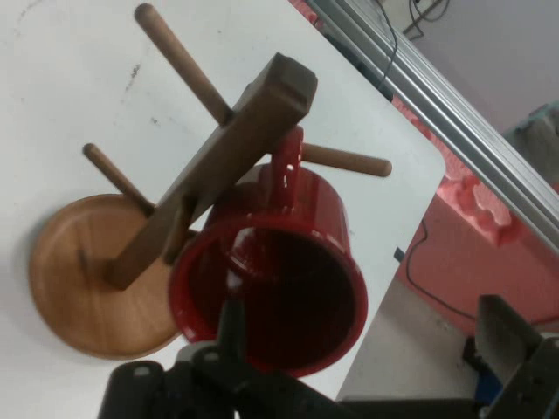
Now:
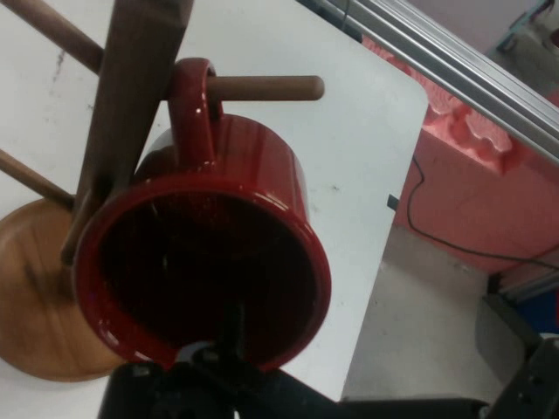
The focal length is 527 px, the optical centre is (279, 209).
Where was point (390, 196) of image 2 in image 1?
[398, 249]
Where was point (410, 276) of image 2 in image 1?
[393, 324]
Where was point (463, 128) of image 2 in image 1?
[469, 197]
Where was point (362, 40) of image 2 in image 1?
[392, 99]
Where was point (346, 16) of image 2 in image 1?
[384, 77]
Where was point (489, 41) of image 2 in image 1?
[508, 123]
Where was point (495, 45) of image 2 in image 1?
[513, 128]
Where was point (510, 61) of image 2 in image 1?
[523, 140]
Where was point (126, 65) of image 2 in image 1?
[251, 128]
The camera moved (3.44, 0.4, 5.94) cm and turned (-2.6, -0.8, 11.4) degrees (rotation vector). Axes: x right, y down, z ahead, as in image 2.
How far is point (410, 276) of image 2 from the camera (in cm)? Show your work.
Match in image 1: (393, 324)
Lens distortion: small
Without the rotation = (393, 324) rotated by (2.6, 0.8, -11.4) degrees = (418, 274)
Disparity in x = 418 - 410 = 8 px, too small to triangulate
Depth: about 128.2 cm
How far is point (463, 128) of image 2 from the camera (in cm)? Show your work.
Match in image 1: (469, 197)
Lens distortion: small
Without the rotation = (469, 197) rotated by (2.6, 0.8, -11.4) degrees = (469, 135)
Disparity in y = 135 - 128 = 7 px, too small to triangulate
Depth: about 106.7 cm
